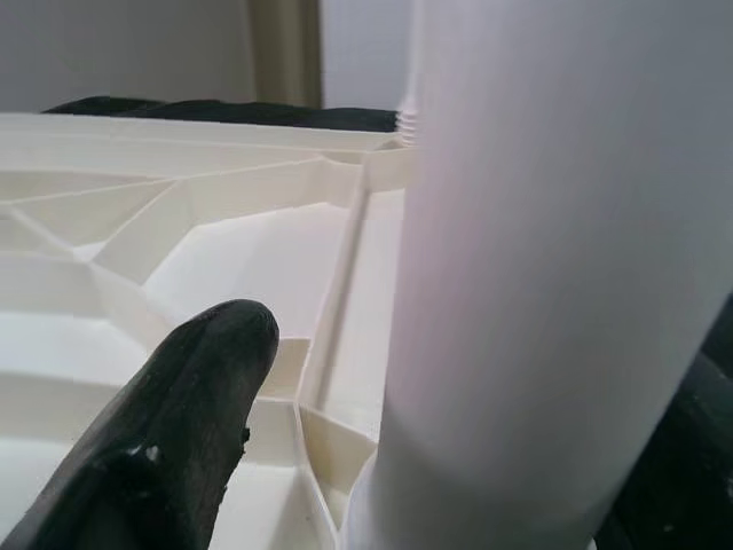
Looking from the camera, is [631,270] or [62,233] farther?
[62,233]

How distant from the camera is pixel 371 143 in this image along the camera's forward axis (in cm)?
37.7

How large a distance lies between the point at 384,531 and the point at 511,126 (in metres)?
0.064

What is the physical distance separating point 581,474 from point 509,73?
0.049 metres

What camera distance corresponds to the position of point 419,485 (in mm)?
64

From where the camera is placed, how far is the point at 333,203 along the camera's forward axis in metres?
0.355

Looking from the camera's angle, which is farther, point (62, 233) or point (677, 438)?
point (62, 233)

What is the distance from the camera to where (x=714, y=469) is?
0.180 feet

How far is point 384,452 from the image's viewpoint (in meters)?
0.074

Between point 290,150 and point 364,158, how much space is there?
62 mm

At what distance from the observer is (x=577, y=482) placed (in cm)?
5.8

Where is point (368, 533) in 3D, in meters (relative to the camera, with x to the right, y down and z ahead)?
(0.000, 0.045, 0.077)

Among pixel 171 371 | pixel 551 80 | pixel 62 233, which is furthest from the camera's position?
pixel 62 233

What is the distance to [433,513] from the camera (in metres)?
0.064

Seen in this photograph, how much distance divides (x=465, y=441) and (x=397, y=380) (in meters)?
0.013

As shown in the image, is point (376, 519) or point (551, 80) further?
point (376, 519)

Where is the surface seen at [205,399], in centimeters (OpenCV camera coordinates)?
(-2.3, 1.9, 6.5)

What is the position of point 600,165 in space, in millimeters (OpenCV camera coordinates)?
(23, -10, 45)

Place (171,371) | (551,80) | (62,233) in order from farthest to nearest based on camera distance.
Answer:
(62,233)
(171,371)
(551,80)

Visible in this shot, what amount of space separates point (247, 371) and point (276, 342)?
0.020 metres

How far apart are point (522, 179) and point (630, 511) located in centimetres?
4.9

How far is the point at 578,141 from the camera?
4.5cm

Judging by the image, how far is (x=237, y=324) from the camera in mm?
82
